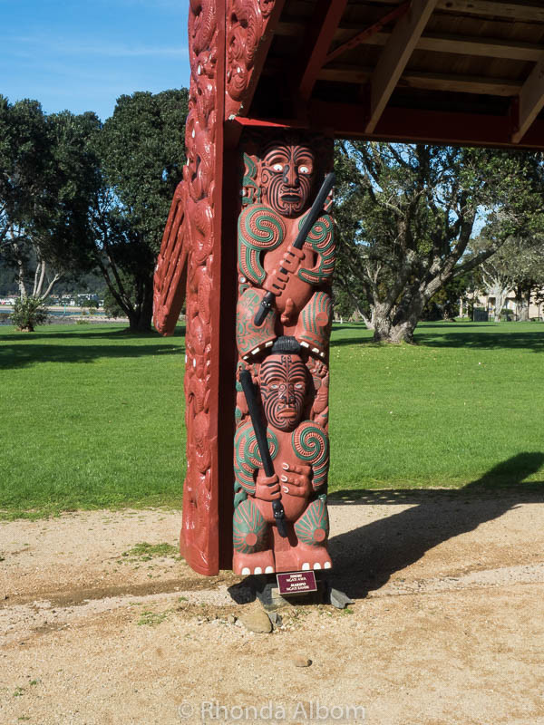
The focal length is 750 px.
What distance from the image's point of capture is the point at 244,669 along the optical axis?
3.94 m

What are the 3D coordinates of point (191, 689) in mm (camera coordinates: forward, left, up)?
(3736, 402, -1638)

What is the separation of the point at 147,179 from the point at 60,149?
4.43 m

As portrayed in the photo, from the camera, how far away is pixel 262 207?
4559mm

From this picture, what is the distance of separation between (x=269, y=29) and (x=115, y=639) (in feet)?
11.3

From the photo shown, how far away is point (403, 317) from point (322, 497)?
75.5ft

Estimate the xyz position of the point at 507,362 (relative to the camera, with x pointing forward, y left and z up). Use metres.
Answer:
(22.61, -7.13, 0.01)

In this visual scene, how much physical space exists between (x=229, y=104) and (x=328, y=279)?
3.91ft

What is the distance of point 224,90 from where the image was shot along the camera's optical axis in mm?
4398

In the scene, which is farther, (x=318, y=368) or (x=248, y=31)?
(x=318, y=368)

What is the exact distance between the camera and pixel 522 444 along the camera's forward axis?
10992mm

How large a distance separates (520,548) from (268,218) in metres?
3.36

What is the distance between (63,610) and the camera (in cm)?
482

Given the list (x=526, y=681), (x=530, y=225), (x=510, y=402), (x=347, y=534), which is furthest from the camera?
(x=530, y=225)

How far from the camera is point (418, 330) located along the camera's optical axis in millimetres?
43688

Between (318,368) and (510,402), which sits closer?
(318,368)

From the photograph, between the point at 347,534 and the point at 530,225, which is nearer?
the point at 347,534

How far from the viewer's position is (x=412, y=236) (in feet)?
86.3

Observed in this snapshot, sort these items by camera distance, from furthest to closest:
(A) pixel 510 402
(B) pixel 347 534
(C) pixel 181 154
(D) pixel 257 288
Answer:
(C) pixel 181 154
(A) pixel 510 402
(B) pixel 347 534
(D) pixel 257 288

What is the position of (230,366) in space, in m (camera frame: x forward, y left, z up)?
(4.86, 0.27, -0.03)

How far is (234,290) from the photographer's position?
4.83 m

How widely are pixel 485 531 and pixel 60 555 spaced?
3560 mm

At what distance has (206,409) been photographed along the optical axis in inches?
186
